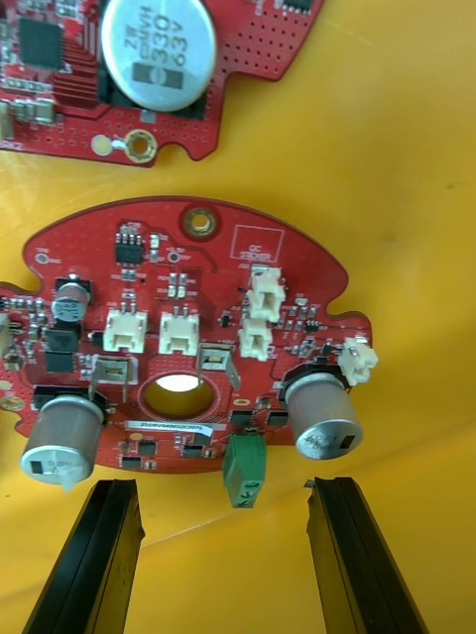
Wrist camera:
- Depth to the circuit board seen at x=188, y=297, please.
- 3.3 inches
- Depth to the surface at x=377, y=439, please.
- 5.1 inches
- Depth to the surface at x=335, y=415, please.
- 3.5 inches
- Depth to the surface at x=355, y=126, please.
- 3.2 inches
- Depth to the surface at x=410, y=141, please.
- 3.3 inches
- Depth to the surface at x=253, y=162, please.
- 3.3 inches
